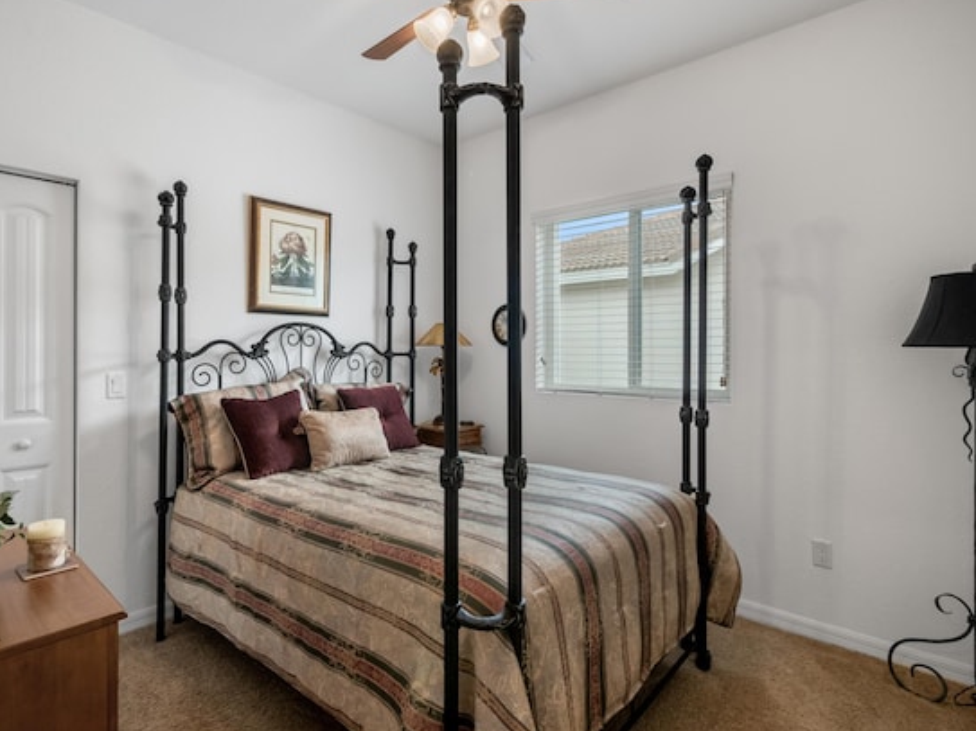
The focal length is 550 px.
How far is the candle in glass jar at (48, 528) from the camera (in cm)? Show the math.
Opposite edges: (24, 530), (66, 528)
Actual size ≈ 11.2 cm
Apparent size = √((66 − 24)² + (530 − 528)²) = 42 px
Distance = focal length × actual size / apparent size = 550 × 11.2 / 42 = 146.7 cm
